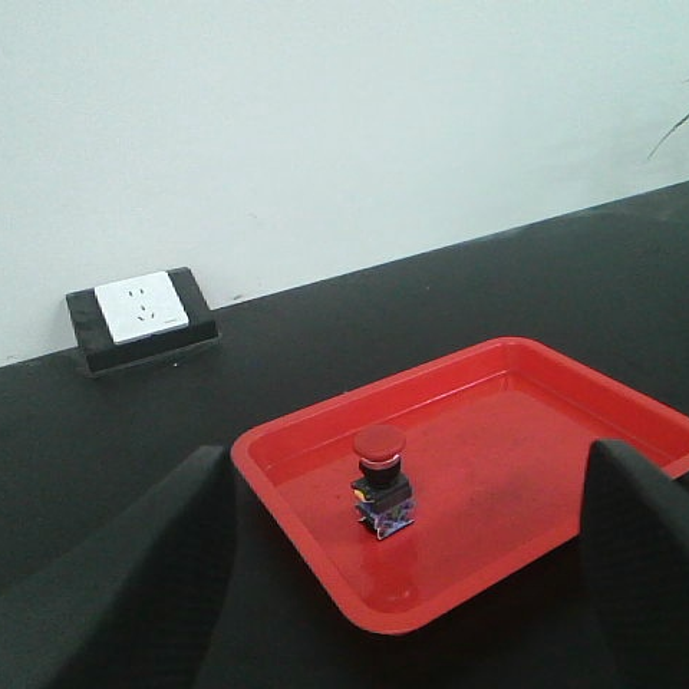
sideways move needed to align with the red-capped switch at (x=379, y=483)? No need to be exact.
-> 2 cm to the left
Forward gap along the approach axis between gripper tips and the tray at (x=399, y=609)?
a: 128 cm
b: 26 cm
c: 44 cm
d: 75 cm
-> b: 26 cm
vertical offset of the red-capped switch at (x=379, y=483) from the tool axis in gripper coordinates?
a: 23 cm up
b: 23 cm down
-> b: 23 cm down
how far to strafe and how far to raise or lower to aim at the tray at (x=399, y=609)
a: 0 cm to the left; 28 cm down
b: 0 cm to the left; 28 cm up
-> a: 0 cm to the left; 28 cm down
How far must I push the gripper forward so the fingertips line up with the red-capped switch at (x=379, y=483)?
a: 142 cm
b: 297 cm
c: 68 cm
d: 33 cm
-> d: 33 cm
